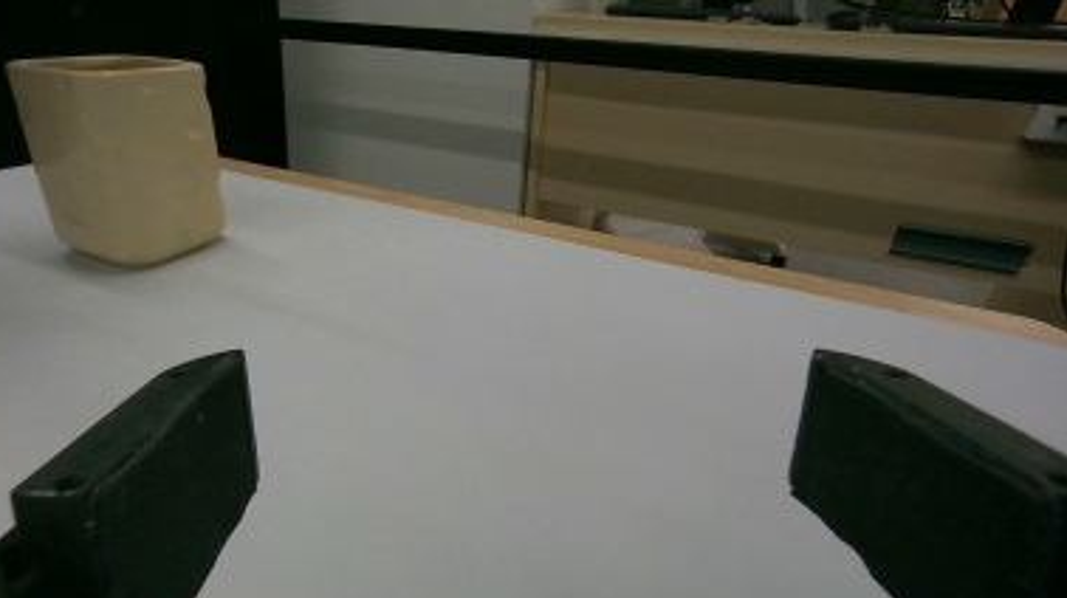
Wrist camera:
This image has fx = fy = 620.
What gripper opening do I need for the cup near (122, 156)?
10.2 cm
